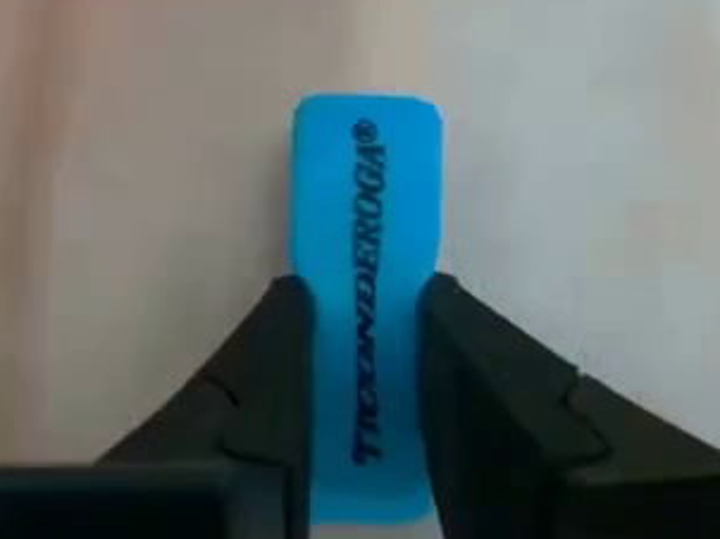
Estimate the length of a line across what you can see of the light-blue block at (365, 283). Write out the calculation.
Physical span ~ 5.3 cm
Opposite edges: (365, 96), (365, 523)
Apparent span = 523 - 96 = 427 px
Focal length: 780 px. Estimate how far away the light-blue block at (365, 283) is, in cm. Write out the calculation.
Distance from the camera = focal length * physical span / apparent span = 780 * 5.3 / 427 = 9.7 cm
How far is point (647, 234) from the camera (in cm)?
12.1
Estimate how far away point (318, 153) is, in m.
0.10
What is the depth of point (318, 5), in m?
0.12
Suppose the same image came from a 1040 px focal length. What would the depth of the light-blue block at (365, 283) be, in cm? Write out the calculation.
Distance from the camera = focal length * physical span / apparent span = 1040 * 5.3 / 427 = 12.9 cm
